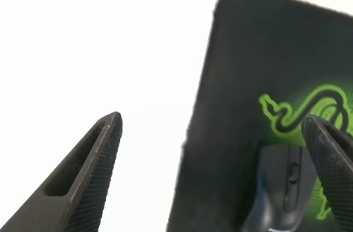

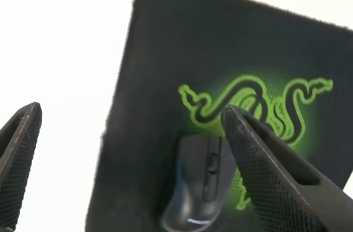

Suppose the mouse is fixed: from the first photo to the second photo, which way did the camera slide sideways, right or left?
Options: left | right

right

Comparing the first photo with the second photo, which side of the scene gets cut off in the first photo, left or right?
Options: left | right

right

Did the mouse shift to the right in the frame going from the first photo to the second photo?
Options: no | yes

no

